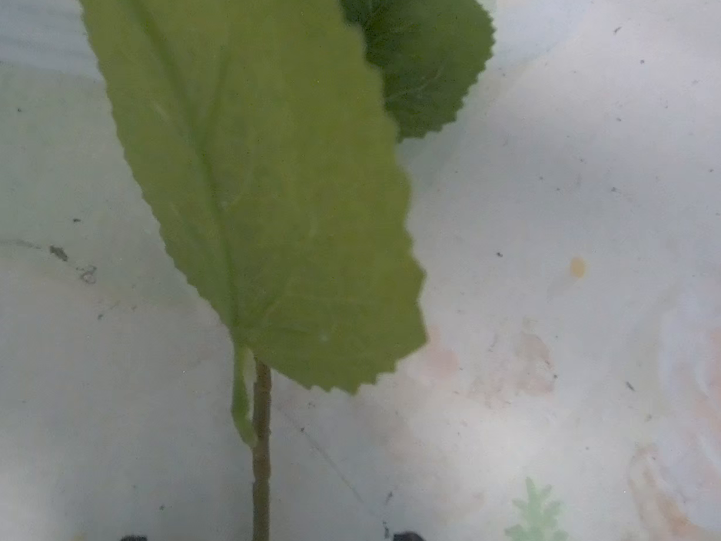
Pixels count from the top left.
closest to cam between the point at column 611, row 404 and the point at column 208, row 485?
The point at column 208, row 485
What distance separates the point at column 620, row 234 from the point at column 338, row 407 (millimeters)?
Approximately 113 mm
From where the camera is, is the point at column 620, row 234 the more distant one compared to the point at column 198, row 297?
Yes
